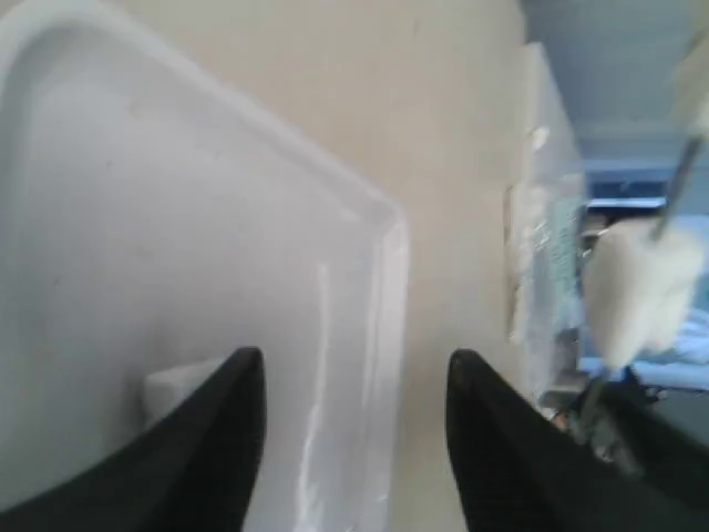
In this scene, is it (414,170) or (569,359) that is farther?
(569,359)

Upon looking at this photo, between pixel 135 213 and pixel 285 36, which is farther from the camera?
pixel 285 36

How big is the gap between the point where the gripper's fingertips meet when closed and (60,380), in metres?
0.081

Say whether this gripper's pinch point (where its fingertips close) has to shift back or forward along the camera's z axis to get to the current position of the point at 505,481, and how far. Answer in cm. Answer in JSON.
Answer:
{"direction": "back", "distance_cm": 3.8}

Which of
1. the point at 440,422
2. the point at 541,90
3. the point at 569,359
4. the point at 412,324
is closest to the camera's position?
the point at 412,324

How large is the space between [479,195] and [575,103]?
902 mm

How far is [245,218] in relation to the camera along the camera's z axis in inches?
8.29

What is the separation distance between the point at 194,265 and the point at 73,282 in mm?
45

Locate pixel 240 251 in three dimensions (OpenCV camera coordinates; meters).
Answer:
(-0.043, 0.004, 0.208)

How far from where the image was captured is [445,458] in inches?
17.87

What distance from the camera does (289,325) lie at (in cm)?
23.9

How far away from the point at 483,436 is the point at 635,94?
1379mm

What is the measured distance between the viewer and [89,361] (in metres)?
0.151

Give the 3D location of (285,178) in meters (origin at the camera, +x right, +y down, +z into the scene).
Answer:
(-0.029, -0.027, 0.233)

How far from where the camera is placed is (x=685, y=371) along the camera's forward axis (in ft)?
10.844

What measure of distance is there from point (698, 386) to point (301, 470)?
367.4cm

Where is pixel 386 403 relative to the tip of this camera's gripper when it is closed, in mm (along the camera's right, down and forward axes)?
(18, 66, 208)

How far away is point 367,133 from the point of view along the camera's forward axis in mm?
315

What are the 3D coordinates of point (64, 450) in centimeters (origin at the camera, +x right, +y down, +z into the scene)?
(-7.5, 5.5, 14.4)

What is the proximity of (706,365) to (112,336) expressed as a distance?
3.960 m

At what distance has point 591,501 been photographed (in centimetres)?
6.5

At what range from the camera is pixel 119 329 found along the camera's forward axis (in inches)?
6.28

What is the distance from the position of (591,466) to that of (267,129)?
0.170 m

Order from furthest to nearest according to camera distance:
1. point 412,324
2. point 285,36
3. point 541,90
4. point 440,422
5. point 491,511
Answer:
point 541,90 > point 440,422 > point 412,324 > point 285,36 > point 491,511

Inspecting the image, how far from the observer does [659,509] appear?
6.4 centimetres

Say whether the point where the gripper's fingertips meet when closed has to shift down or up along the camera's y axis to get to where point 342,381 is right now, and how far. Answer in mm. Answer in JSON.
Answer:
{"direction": "down", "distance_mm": 41}

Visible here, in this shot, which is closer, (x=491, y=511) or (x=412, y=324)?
(x=491, y=511)
